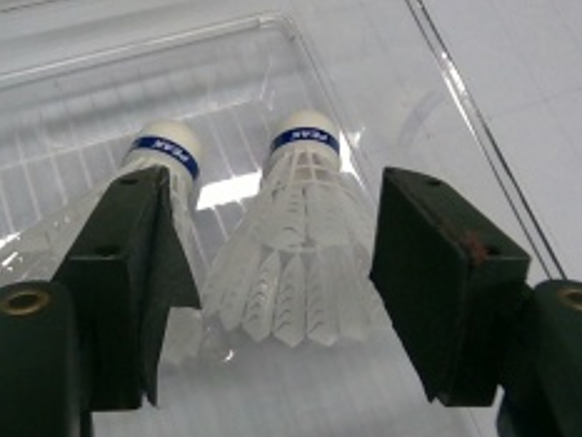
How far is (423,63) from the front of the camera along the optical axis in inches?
9.71

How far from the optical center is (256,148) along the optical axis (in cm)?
21.8

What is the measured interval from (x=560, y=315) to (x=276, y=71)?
179 millimetres

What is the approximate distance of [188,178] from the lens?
18.0cm

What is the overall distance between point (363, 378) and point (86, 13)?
0.184 m

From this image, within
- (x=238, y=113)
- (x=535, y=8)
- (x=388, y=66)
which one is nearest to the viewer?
(x=238, y=113)

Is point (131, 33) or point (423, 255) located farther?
point (131, 33)

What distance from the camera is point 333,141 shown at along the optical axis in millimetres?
192

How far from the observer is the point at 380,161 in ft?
0.740

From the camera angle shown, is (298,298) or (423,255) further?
(298,298)

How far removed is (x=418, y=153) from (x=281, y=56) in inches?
2.79

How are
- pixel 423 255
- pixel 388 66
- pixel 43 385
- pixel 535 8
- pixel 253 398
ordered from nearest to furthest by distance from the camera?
1. pixel 43 385
2. pixel 423 255
3. pixel 253 398
4. pixel 388 66
5. pixel 535 8

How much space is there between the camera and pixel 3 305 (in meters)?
0.072

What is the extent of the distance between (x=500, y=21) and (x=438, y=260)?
0.211 metres

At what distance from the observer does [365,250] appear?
192mm

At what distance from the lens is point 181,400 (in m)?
0.180

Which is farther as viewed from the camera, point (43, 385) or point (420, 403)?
point (420, 403)

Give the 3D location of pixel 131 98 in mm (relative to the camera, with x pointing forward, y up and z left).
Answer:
(216, 48, 64)

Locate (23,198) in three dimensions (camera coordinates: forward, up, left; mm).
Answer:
(194, 8, 99)

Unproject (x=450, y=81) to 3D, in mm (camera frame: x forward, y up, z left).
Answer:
(246, 60, -69)

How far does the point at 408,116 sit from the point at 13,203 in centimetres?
16.2

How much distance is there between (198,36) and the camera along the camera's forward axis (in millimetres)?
231
